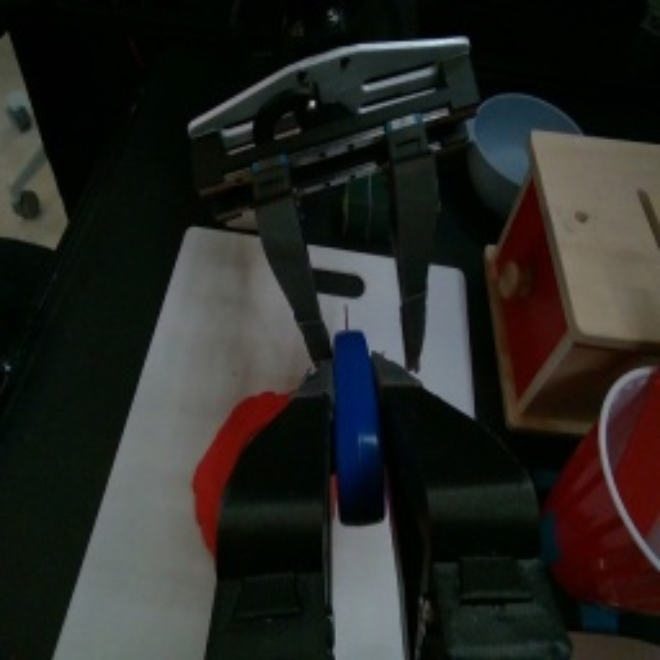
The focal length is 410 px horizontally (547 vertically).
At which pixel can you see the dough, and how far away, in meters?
(223,455), 0.298 meters

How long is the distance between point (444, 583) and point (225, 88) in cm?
53.9

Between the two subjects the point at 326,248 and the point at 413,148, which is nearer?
the point at 413,148

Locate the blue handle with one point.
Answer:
[351,439]

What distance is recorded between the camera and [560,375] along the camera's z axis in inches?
11.25

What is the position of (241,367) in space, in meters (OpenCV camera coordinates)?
(-0.076, 0.025, 0.338)

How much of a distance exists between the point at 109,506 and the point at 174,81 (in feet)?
1.348

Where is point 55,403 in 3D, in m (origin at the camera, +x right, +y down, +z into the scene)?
(-0.217, 0.045, 0.315)

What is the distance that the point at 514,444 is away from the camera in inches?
12.70

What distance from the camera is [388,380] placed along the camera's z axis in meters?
0.117

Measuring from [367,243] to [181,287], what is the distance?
0.180m

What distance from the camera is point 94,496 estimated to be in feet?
0.940

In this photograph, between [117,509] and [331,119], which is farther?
[117,509]

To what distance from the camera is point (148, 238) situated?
39.7 cm

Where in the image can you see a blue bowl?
(529, 130)

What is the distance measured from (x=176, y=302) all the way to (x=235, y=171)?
0.612ft

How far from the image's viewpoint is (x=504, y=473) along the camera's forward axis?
3.00 inches

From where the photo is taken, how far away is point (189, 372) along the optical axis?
0.333m

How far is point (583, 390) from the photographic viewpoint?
0.294m
